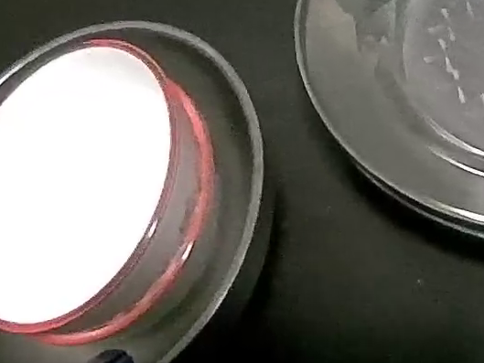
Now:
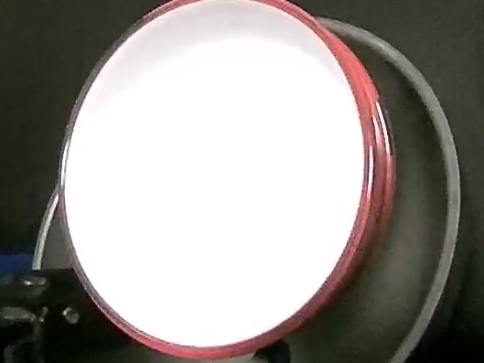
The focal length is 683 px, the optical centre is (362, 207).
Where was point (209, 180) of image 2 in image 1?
[60, 162]
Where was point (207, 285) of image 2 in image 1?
[59, 249]
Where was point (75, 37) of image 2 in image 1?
out of view
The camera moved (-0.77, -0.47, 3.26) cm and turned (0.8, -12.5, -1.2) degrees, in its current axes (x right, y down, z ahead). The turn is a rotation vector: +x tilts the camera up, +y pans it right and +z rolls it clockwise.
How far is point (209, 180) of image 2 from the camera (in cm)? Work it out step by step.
Match in image 1: (60, 162)
Lens distortion: too large to triangulate
Depth ~ 14.8 cm
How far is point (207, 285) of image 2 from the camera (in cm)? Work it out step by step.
Match in image 1: (59, 249)
Lens distortion: too large to triangulate
Depth ~ 14.1 cm
